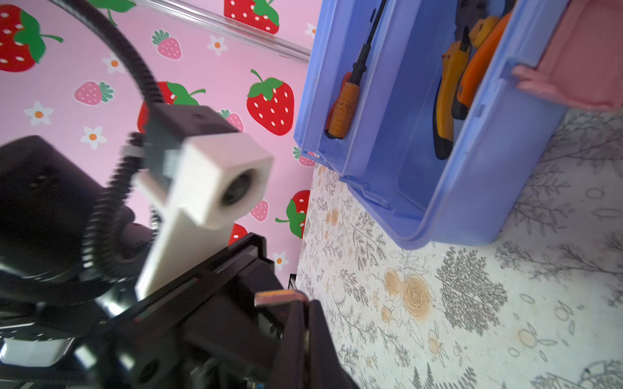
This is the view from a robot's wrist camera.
By my estimate, point (166, 36) is 680 mm from the camera.
The Euclidean distance from point (553, 125) to point (163, 141) measures 217 mm.
The picture puts point (92, 70) at a depth of 632 mm.
From point (156, 166) to point (92, 70) it is 845 mm.
